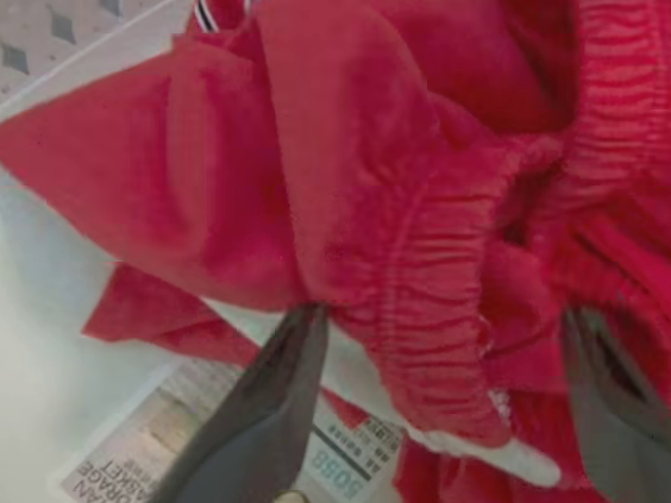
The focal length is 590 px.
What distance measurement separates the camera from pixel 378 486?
162 millimetres

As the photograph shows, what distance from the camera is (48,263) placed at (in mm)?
149

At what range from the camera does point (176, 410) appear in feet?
0.506

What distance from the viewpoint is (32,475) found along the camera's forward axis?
0.144m

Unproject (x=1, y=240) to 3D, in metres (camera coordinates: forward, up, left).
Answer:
(0.152, 0.002, 0.079)

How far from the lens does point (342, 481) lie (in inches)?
6.34

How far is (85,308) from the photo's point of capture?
0.151 metres

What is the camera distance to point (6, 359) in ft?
0.484

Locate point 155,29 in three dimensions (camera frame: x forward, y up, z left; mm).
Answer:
(169, 59, 47)

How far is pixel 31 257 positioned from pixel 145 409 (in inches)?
1.79

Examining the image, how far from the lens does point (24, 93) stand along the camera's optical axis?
15.5 cm

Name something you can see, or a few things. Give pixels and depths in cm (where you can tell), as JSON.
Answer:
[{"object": "clothing", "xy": [405, 153]}, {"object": "paper label", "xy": [140, 446], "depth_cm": 15.0}]

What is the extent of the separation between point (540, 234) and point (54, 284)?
11.5cm
